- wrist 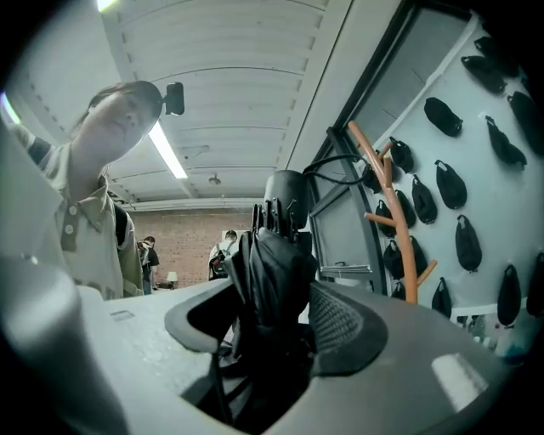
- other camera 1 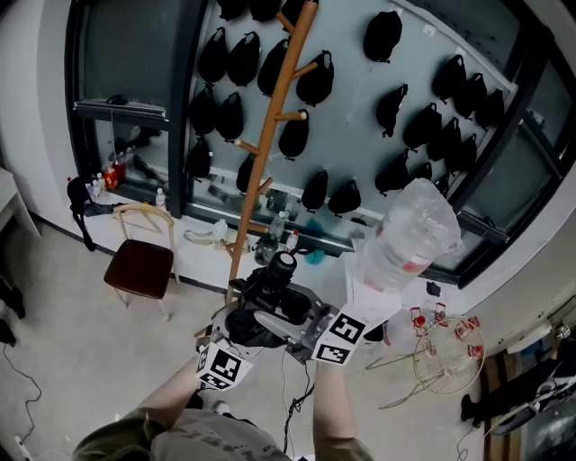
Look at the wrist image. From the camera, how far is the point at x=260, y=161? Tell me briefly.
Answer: It's 2.10 metres away.
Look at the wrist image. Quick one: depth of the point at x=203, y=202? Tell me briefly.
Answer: Around 2.53 metres.
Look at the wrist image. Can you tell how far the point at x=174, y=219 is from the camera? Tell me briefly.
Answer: That's 2.60 metres.
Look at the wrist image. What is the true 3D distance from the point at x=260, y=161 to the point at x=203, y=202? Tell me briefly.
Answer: Best guess: 1.47 metres.
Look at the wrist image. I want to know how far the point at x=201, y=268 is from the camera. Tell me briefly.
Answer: It's about 2.36 metres away.
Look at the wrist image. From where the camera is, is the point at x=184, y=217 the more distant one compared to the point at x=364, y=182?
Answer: yes
